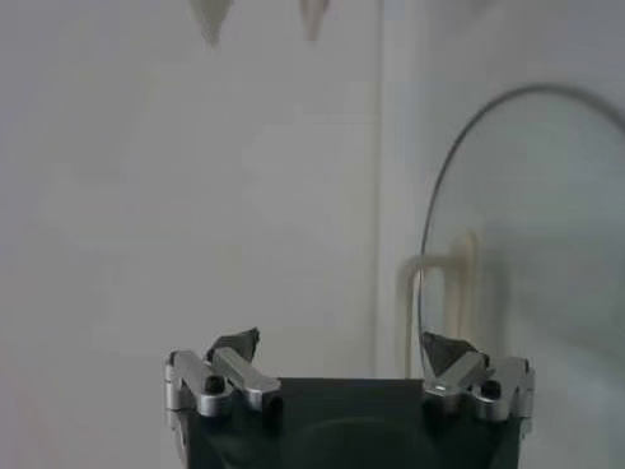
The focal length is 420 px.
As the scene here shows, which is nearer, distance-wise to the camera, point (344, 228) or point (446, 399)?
point (446, 399)

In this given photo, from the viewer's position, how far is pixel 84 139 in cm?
55.9

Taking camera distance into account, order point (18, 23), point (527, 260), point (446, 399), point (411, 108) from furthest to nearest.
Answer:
point (18, 23), point (411, 108), point (527, 260), point (446, 399)

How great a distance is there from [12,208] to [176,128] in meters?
0.24

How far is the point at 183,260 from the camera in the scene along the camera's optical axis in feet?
1.91

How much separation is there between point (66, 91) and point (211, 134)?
19.3 cm

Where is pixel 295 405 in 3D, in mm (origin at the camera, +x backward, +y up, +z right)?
(-150, -61, -6)

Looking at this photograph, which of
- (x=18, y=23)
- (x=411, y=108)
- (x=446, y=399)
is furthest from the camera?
(x=18, y=23)

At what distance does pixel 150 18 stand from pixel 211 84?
0.11 meters

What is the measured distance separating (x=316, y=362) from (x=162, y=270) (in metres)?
0.25

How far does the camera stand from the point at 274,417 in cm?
14.3

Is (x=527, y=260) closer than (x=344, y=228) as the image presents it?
Yes

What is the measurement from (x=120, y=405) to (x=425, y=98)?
560 mm

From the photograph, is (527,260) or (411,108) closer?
(527,260)

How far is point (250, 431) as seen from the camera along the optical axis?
13.4 cm

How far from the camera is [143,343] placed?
1.917 ft

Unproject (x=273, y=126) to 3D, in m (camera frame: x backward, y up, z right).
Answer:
(-0.577, 0.147, -0.054)

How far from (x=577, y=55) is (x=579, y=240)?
0.09 meters

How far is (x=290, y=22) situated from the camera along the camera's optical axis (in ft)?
1.86

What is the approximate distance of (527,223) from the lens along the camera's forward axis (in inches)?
9.36

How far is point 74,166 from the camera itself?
56.0 cm

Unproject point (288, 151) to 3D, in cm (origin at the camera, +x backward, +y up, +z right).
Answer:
(-58.1, 11.5, -3.3)

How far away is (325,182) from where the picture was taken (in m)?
0.59
